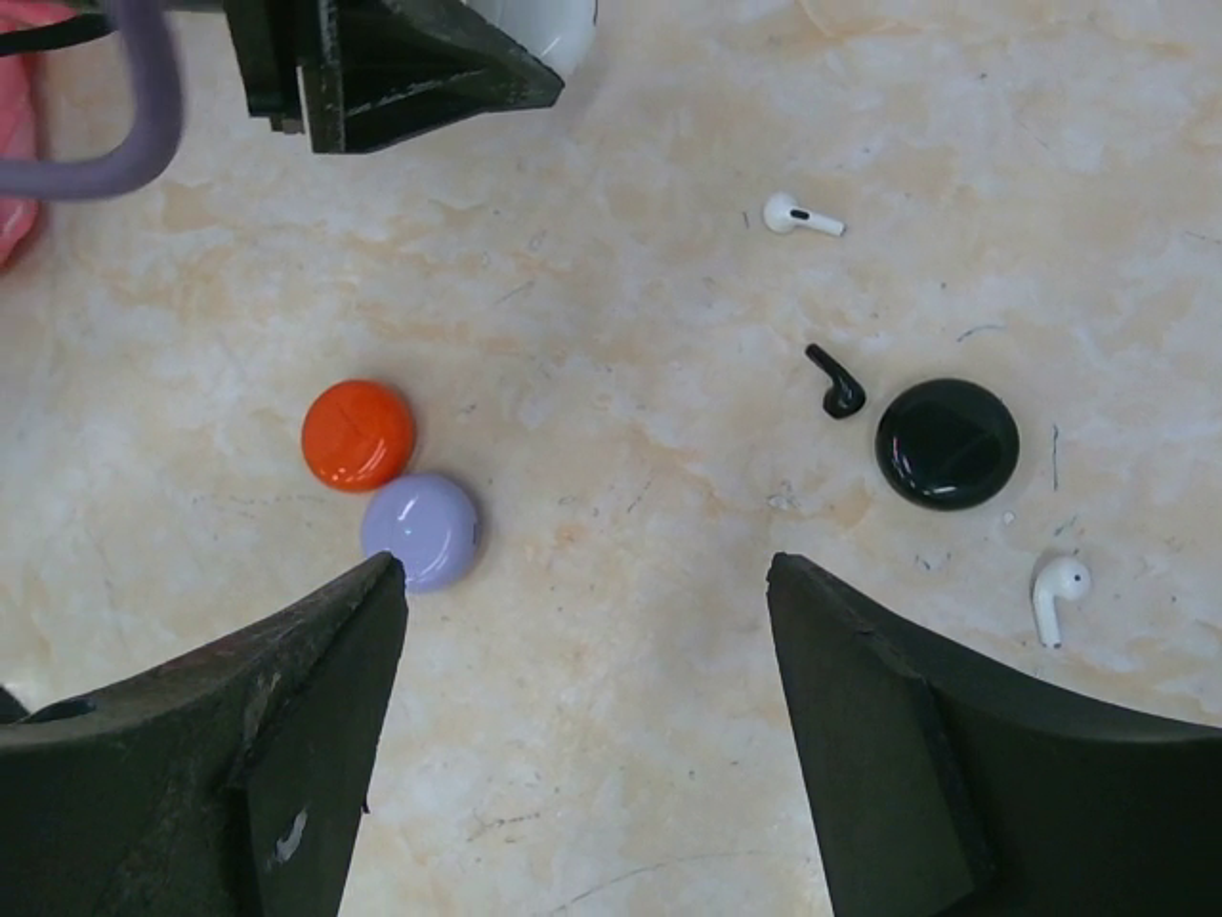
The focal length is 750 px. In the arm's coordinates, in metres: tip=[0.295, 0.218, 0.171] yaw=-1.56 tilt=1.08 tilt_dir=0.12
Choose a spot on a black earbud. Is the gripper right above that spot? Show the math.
Black earbud: pixel (846, 396)
Where the gripper would land: (674, 590)
Gap right in the image ≈ 0.068 m
Gap up in the image ≈ 0.072 m
Image right, in the arm's axes = (cos(yaw), sin(yaw)) = (cos(-1.56), sin(-1.56)) = (0.011, -1.000)
Image up, in the arm's axes = (-sin(yaw), cos(yaw)) = (1.000, 0.011)
Move = gap right × image right + gap up × image up = 0.068 × (0.011, -1.000) + 0.072 × (1.000, 0.011) = (0.073, -0.067) m
Target = tip + move = (0.295, 0.218) + (0.073, -0.067) = (0.368, 0.151) m
Length of the move = √(0.073² + (-0.067)²) = 0.099 m
Lined up (within 0.02 m)? 0.099 ≥ 0.02, so no
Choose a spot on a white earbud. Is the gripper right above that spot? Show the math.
White earbud: pixel (1062, 577)
Where the gripper would land: (674, 590)
Gap right in the image ≈ 0.140 m
Gap up in the image ≈ 0.003 m
Image right, in the arm's axes = (cos(yaw), sin(yaw)) = (cos(-1.56), sin(-1.56)) = (0.011, -1.000)
Image up, in the arm's axes = (-sin(yaw), cos(yaw)) = (1.000, 0.011)
Move = gap right × image right + gap up × image up = 0.140 × (0.011, -1.000) + 0.003 × (1.000, 0.011) = (0.005, -0.140) m
Target = tip + move = (0.295, 0.218) + (0.005, -0.140) = (0.300, 0.078) m
Length of the move = √(0.005² + (-0.140)²) = 0.140 m
Lined up (within 0.02 m)? 0.140 ≥ 0.02, so no
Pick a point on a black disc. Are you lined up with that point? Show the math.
Black disc: pixel (948, 434)
Where the gripper would land: (674, 590)
Gap right in the image ≈ 0.102 m
Gap up in the image ≈ 0.054 m
Image right, in the arm's axes = (cos(yaw), sin(yaw)) = (cos(-1.56), sin(-1.56)) = (0.011, -1.000)
Image up, in the arm's axes = (-sin(yaw), cos(yaw)) = (1.000, 0.011)
Move = gap right × image right + gap up × image up = 0.102 × (0.011, -1.000) + 0.054 × (1.000, 0.011) = (0.055, -0.101) m
Target = tip + move = (0.295, 0.218) + (0.055, -0.101) = (0.350, 0.117) m
Length of the move = √(0.055² + (-0.101)²) = 0.115 m
Lined up (within 0.02 m)? 0.115 ≥ 0.02, so no
